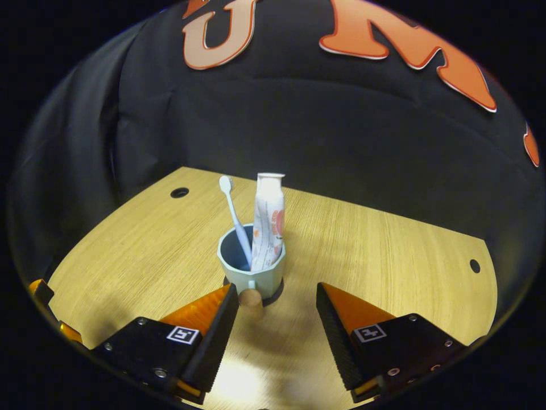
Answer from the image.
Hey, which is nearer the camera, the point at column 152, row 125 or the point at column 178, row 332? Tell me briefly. The nearer one is the point at column 178, row 332.
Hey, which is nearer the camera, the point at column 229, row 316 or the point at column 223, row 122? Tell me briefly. The nearer one is the point at column 229, row 316.
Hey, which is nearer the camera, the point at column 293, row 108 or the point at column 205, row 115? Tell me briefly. The nearer one is the point at column 293, row 108.
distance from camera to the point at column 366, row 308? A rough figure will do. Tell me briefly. 9 centimeters from the camera.
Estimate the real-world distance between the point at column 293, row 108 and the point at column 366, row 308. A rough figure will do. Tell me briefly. About 39 centimeters, straight-line.
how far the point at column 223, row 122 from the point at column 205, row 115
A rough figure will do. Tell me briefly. That's roughly 7 centimeters.
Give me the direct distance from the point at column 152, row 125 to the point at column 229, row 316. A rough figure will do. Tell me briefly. Around 66 centimeters.
